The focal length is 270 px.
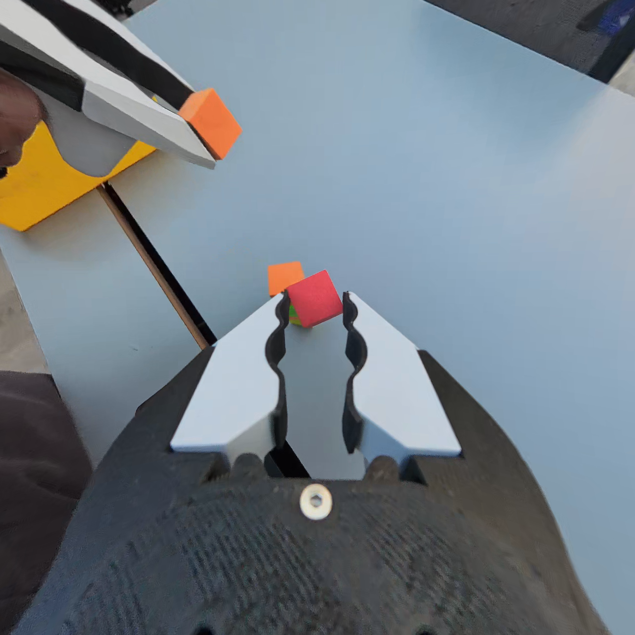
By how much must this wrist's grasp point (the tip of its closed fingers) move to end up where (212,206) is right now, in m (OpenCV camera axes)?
(-0.143, -0.137, 0.210)

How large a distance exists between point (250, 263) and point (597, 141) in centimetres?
44.1

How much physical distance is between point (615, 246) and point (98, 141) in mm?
450

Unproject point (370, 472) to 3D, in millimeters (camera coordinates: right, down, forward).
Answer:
(12, 34, 58)

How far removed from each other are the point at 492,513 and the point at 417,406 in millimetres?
26

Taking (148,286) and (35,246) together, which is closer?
(148,286)

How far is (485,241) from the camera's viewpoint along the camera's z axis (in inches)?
11.73

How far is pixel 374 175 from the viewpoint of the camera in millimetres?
344

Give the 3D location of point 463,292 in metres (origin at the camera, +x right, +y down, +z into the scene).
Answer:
(0.155, -0.026, 0.284)

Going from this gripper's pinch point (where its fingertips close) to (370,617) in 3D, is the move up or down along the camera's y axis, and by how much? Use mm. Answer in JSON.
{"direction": "down", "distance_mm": 57}

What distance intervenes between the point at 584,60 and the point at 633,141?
1838 millimetres

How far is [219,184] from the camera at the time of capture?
0.373 metres

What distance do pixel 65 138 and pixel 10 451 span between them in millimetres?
254

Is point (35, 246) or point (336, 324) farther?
point (35, 246)

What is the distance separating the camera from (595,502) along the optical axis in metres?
0.217

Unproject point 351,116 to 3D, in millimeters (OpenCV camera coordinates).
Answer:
(48, -287, 381)

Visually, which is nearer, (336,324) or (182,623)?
(182,623)

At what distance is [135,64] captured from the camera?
5.94 inches

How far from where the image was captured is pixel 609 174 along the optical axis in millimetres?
303

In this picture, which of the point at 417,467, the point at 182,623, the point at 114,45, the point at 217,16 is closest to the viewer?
the point at 182,623

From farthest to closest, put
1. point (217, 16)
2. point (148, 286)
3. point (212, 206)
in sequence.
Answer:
1. point (217, 16)
2. point (212, 206)
3. point (148, 286)

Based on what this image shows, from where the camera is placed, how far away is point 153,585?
4.0cm

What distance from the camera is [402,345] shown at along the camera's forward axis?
0.095 metres

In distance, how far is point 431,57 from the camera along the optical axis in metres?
0.396

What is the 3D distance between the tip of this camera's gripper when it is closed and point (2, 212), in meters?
0.480

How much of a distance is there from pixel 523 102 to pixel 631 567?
0.497 meters

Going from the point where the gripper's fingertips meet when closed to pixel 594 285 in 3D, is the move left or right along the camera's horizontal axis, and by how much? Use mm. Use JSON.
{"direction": "right", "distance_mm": 279}
